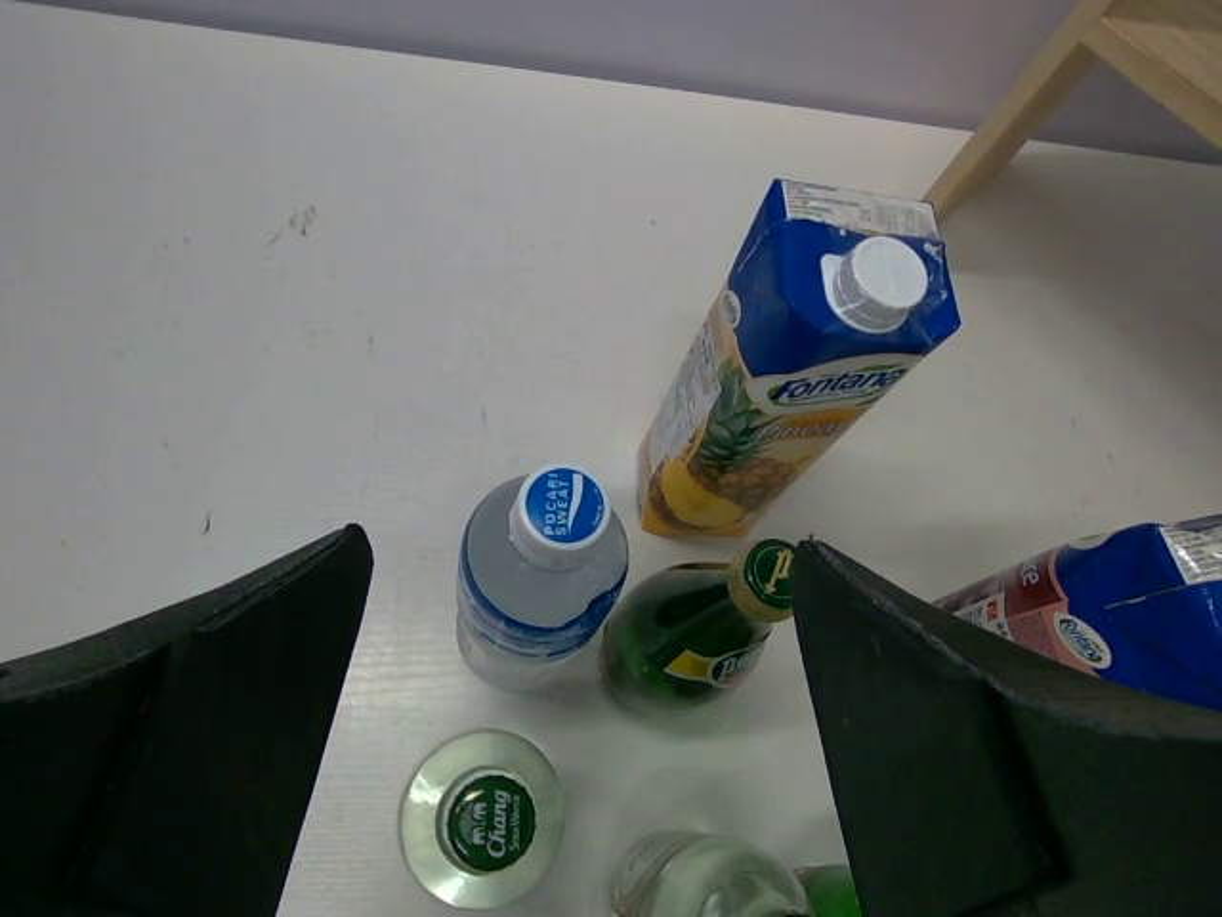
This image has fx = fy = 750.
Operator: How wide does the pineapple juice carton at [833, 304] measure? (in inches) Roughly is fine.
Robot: around 3 inches
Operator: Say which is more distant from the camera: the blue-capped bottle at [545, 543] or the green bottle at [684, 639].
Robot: the green bottle
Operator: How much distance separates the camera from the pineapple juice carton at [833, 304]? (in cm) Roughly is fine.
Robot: around 26 centimeters
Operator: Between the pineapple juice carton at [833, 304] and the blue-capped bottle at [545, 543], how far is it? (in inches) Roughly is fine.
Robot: around 5 inches
